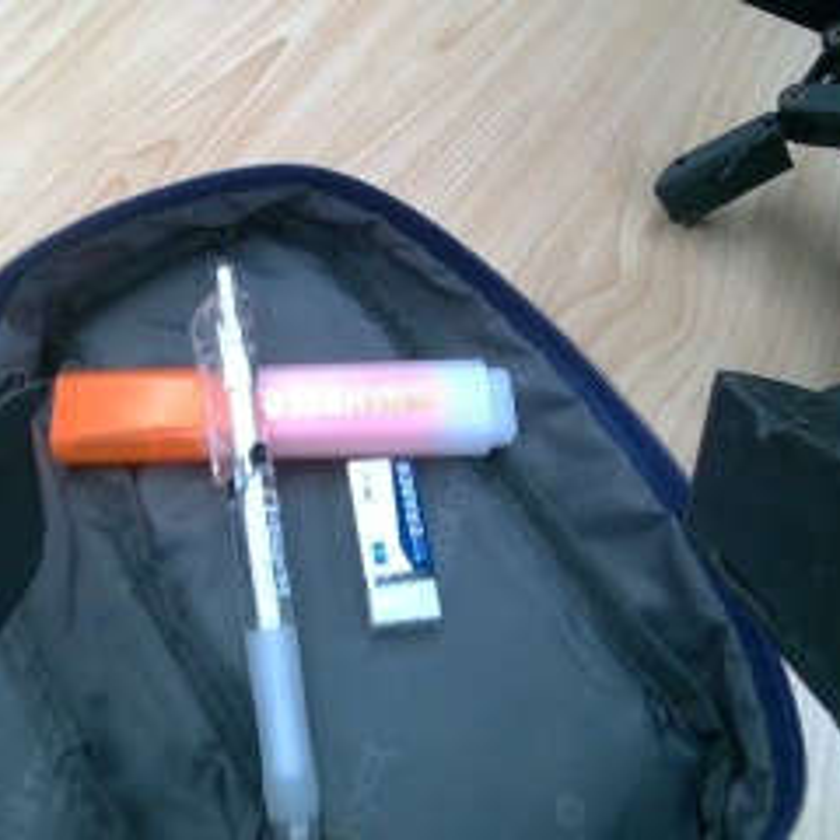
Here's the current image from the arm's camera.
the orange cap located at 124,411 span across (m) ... 0.02
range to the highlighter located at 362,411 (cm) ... 20
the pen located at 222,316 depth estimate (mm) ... 195
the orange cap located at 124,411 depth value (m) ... 0.19
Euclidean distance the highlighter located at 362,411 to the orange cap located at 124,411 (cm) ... 6
